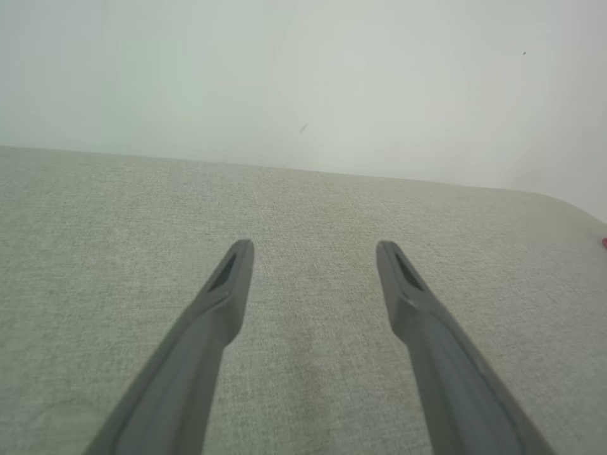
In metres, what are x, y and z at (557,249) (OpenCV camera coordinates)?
(0.265, 0.023, 0.309)

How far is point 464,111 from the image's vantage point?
58.0 centimetres

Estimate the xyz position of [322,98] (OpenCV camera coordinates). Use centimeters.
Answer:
(3.1, -20.7, 49.6)

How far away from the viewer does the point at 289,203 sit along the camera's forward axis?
270mm

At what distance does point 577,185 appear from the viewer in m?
0.81

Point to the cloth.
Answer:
[315, 248]

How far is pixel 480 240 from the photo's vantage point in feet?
0.94

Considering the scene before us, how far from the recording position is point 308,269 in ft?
0.65

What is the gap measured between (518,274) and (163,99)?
474 mm

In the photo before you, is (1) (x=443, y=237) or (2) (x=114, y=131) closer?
(1) (x=443, y=237)

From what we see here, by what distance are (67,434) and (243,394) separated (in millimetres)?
63

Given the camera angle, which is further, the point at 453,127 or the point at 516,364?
the point at 453,127

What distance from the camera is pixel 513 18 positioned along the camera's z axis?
19.85 inches

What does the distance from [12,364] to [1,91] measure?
17.07 inches

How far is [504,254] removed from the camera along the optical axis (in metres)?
0.28

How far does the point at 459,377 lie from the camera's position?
60mm

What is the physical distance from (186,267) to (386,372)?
123mm

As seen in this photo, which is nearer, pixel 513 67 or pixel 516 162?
pixel 513 67
